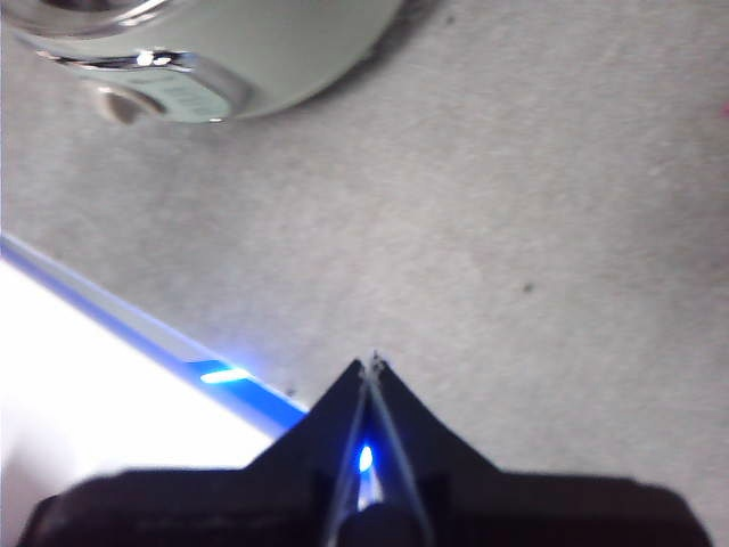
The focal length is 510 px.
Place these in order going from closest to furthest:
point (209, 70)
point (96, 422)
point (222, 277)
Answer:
1. point (209, 70)
2. point (222, 277)
3. point (96, 422)

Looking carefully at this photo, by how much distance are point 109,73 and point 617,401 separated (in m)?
0.309

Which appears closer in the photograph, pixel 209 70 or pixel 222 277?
pixel 209 70

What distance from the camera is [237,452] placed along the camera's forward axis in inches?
13.73

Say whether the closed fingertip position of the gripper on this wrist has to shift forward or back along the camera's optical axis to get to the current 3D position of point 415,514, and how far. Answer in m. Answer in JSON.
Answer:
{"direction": "back", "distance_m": 0.060}

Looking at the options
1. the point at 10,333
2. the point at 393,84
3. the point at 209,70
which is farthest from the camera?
the point at 10,333

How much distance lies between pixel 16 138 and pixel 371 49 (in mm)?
302

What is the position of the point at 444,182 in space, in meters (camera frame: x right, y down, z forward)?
(0.043, -0.054, 0.310)

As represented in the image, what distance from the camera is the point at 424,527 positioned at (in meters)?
0.070

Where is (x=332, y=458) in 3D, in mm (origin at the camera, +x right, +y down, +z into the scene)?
(-7, 30, 82)

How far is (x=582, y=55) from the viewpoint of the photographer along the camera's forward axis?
11.29 inches

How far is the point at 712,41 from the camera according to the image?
0.875 feet

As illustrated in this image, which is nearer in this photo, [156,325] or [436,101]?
[436,101]

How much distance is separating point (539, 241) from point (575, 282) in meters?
0.030

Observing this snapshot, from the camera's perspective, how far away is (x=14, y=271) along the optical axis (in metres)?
0.412

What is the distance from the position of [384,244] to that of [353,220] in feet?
0.085

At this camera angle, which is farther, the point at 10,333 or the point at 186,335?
the point at 10,333

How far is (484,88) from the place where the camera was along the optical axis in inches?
11.94

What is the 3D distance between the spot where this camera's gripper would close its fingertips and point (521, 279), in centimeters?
18.4

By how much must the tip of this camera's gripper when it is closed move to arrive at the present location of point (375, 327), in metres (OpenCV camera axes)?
(0.001, 0.009, 0.189)

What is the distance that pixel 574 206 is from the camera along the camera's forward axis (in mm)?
287

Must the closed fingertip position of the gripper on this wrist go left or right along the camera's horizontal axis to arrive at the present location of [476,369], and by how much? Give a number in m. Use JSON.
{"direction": "right", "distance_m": 0.061}

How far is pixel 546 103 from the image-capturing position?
293 millimetres

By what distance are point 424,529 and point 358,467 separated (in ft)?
0.123

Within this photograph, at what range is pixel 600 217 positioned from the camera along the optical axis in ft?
0.928

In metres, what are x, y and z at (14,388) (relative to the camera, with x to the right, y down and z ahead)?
(-0.286, 0.092, 0.409)

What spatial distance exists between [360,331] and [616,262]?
15.4 centimetres
